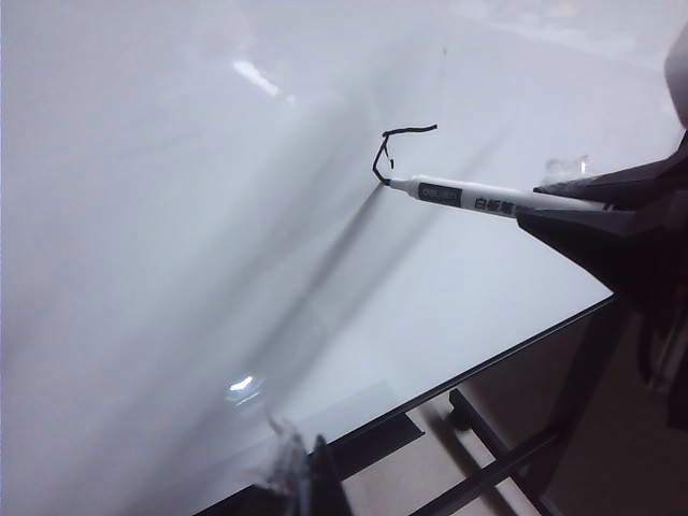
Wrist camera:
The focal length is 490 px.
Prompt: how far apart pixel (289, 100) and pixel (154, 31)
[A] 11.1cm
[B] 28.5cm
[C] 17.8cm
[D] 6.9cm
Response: D

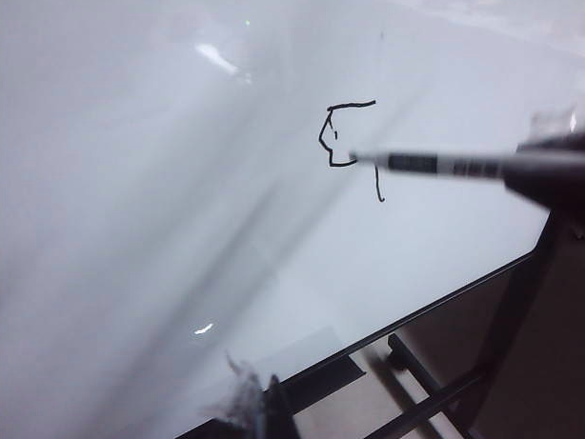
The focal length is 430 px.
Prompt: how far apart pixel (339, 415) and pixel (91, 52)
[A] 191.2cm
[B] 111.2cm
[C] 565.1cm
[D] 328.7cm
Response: B

